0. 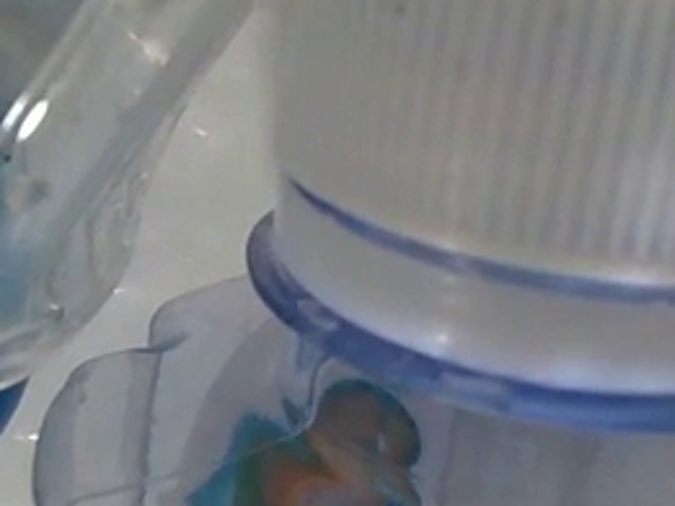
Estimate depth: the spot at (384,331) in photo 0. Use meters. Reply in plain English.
Looks like 0.083 metres.
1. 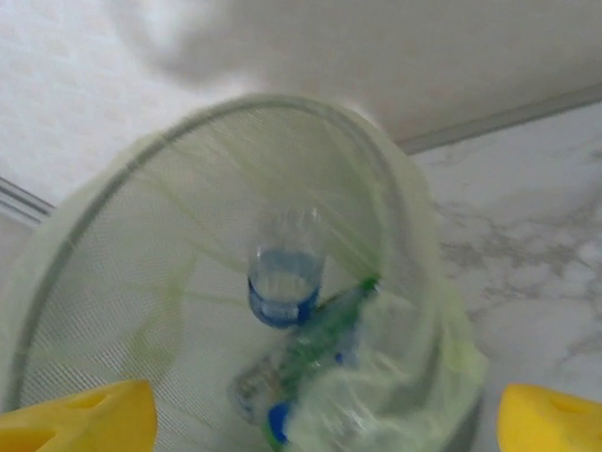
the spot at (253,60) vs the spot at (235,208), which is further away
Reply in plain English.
The spot at (253,60).
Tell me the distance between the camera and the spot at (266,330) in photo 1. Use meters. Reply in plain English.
Around 0.445 metres.
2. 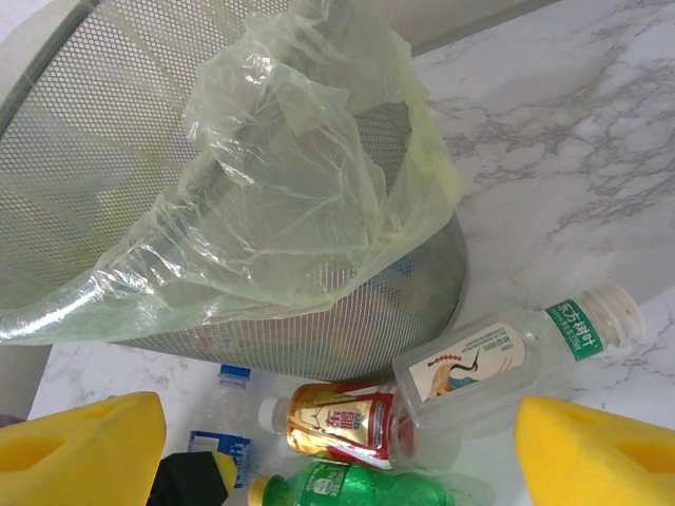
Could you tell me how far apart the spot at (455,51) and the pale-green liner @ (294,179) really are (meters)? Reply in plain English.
It's about 0.441 metres.
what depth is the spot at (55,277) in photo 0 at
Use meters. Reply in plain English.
0.100 metres, roughly.
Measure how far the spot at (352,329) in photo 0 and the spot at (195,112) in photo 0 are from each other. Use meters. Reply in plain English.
Around 0.024 metres, point to point.
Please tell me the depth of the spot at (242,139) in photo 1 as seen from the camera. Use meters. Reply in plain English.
That's 0.319 metres.
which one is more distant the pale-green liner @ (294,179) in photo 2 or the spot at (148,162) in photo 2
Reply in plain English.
Probably the spot at (148,162) in photo 2.
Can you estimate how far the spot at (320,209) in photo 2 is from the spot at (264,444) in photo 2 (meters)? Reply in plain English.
0.333 metres
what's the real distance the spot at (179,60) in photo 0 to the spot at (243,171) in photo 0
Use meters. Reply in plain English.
0.011 metres or so.
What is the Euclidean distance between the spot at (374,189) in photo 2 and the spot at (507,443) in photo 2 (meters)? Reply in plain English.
Close to 0.239 metres.
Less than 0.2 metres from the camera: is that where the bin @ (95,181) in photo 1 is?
Nope.
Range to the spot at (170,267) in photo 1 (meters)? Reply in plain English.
Approximately 0.381 metres.
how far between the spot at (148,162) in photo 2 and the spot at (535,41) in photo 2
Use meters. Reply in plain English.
I get 0.402 metres.
